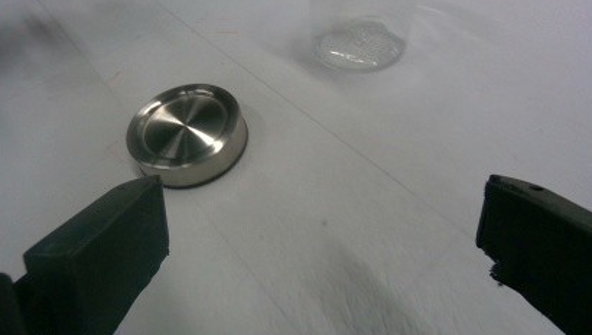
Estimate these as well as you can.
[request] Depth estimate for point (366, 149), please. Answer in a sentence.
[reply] That's 7.6 inches.
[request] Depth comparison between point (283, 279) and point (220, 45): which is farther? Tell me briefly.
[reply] Point (220, 45).
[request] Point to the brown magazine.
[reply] I don't see the brown magazine anywhere in the frame.
